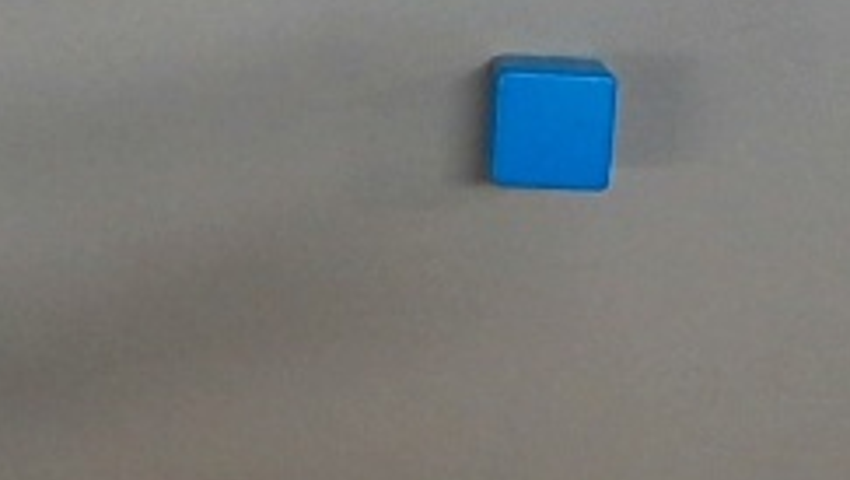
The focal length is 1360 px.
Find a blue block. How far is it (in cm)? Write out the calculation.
Location: (554, 110)
Edges: (554, 57), (554, 187)
Size in pixels = 187 - 57 = 130 px
Actual size: about 5.4 cm
Distance = focal length * actual size / size in pixels = 1360 * 5.4 / 130 = 56.5 cm
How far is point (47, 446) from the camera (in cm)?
65.3
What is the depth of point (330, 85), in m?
0.61
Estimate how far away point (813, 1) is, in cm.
59.2
